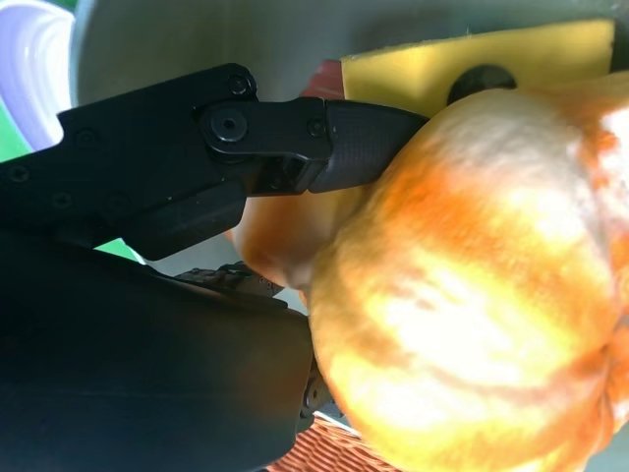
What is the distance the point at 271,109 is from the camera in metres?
0.101

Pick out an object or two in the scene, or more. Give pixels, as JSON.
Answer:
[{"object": "orange-and-white bread", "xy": [472, 295]}, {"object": "bowl", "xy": [198, 40]}]

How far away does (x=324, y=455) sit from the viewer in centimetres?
33.3
